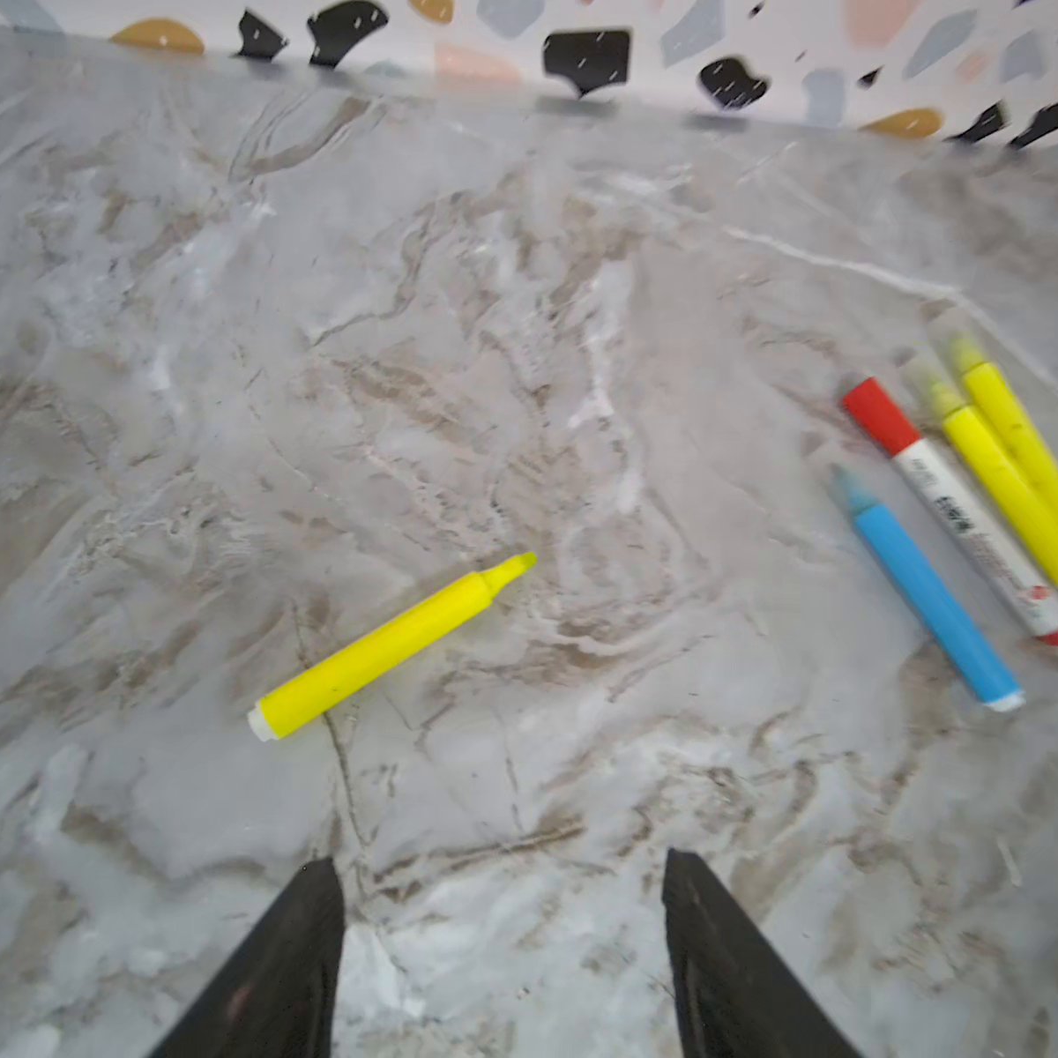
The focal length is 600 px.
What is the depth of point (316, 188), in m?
0.314
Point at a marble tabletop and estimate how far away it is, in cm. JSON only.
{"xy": [39, 367], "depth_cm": 25.9}
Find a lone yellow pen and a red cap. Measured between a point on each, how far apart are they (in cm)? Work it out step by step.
Lone yellow pen: at (391, 646), depth ≈ 22.8 cm
Red cap: at (878, 415), depth ≈ 29.9 cm
Gap across the image ≈ 25.0 cm
Depth gap = 29.9 - 22.8 = 7.1 cm
Straight-line distance = √(gap across the image² + depth gap²) = √(25.0² + 7.1²) = 26.0 cm
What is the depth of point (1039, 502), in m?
0.293
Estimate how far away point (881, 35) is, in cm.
37.7
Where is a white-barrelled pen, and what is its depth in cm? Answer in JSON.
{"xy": [973, 527], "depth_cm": 28.1}
